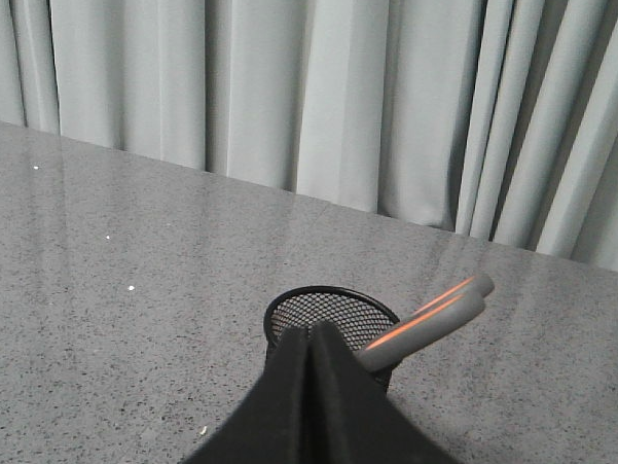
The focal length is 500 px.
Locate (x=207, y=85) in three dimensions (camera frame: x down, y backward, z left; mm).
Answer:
(-226, -781, 158)

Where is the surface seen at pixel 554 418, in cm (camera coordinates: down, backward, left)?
(14.6, -40.1, -19.4)

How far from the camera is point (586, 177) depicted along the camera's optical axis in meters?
0.67

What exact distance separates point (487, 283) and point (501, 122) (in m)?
0.48

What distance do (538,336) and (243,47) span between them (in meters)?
0.53

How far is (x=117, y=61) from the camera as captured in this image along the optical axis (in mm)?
810

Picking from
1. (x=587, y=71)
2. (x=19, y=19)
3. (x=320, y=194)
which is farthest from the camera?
(x=19, y=19)

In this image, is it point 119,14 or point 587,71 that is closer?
point 587,71

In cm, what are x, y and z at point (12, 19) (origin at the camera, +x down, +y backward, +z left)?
(-35.6, -84.8, 49.6)

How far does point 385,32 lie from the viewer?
2.205ft

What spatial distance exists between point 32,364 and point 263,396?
0.36 m

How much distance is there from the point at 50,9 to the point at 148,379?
691 millimetres

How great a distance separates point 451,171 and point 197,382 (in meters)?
0.50

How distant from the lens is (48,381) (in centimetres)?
36.6

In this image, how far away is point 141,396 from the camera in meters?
0.36

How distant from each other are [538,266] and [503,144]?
168mm

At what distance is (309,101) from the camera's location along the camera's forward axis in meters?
0.73

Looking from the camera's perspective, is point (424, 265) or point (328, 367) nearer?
point (328, 367)

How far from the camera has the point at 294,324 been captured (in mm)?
343

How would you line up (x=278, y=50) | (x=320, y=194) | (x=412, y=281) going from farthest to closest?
(x=320, y=194) → (x=278, y=50) → (x=412, y=281)

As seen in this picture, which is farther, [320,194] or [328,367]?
[320,194]

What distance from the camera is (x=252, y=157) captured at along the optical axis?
78.3 cm

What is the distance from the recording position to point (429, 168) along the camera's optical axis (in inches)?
29.18
